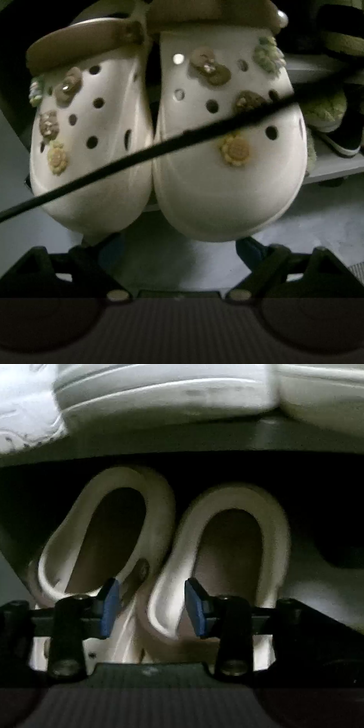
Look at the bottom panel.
Would you say pixel 65,637 or pixel 10,726 is farther from the camera?
pixel 65,637
Between pixel 89,717 and pixel 296,708, what's the distance?
4.1 cm
Can you tell how far pixel 229,661 is from the camera?
6.6 cm
Can you tell how far pixel 89,717 is from the camera?
4.6 cm
At what distance from the camera does pixel 104,715 appear?
4.7 cm
How much distance separates the camera from pixel 296,708?
4.8 cm
